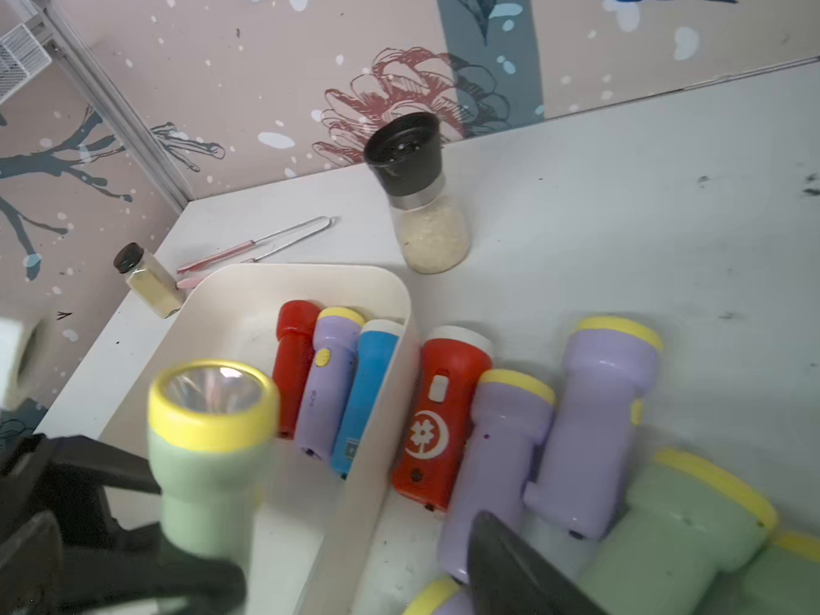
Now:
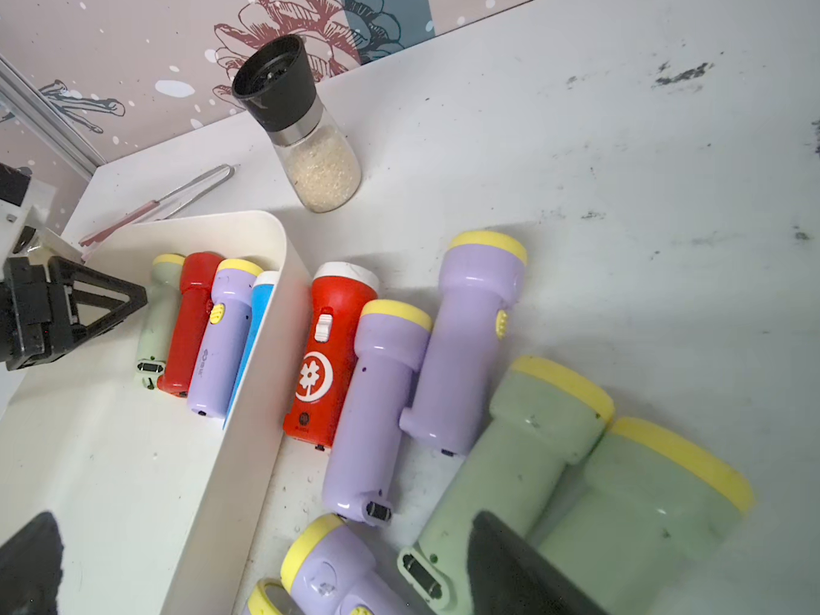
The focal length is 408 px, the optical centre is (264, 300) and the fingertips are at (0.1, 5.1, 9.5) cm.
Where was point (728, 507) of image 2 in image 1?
out of view
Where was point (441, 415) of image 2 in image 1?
[576, 497]
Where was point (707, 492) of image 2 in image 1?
out of view
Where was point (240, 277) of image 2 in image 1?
[344, 324]
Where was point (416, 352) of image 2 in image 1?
[542, 427]
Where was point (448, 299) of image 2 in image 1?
[578, 380]
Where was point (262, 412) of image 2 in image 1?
[373, 463]
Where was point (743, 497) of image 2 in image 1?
out of view
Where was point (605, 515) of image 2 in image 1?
out of view
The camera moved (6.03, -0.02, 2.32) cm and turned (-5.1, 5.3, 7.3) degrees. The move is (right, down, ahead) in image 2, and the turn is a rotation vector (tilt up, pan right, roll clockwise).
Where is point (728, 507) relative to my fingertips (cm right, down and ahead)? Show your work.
In image 1: out of view, so can't triangulate
Depth by eye ≈ 14.9 cm
Right of the camera ≈ 17.1 cm
Down from the camera ≈ 7.1 cm
From the fingertips = (right, down, depth) − fingertips = (17.1, 7.1, 14.9) − (0.1, 5.1, 9.5) = (17.0, 2.0, 5.4) cm
Between the fingers? no
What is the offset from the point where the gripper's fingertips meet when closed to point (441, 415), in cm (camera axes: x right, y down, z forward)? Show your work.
In image 1: (576, 497)
Lens distortion: small
Without the rotation = (576, 497) rotated by (5.1, -5.3, -7.3) degrees = (529, 409)
Parallax in x = 529 − 441 = 88 px
Pixels from centre = 529 − 264 = 265 px
Depth = (focal length × move right − pixels from centre × move ahead) ÷ parallax = (408 × 6.03 − 265 × 2.32) ÷ 88 = (2460.24 − 614.8) ÷ 88 = 1845.44 ÷ 88 = 21.0 cm
Right of the camera ≈ 9.1 cm
Down from the camera ≈ 5.5 cm
From the fingertips = (right, down, depth) − fingertips = (9.1, 5.5, 21.0) − (0.1, 5.1, 9.5) = (9.0, 0.4, 11.5) cm
Between the fingers? no
